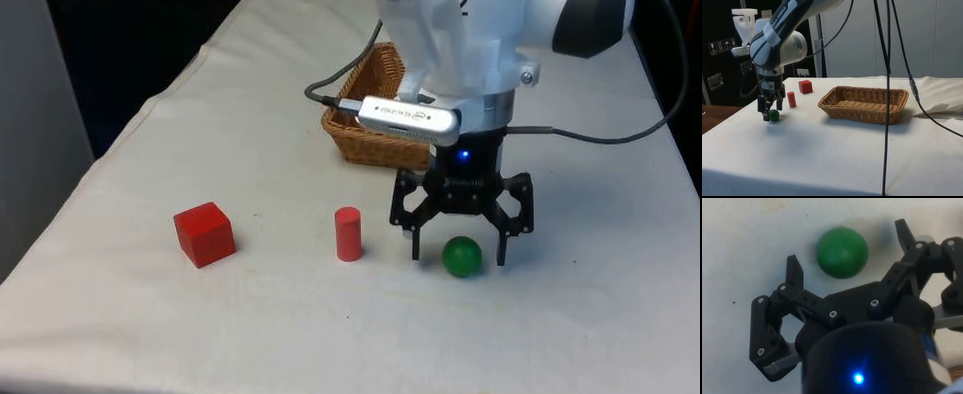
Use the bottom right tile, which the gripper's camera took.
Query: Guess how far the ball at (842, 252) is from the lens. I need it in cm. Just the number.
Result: 22.5
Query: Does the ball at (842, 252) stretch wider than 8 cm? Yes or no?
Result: no
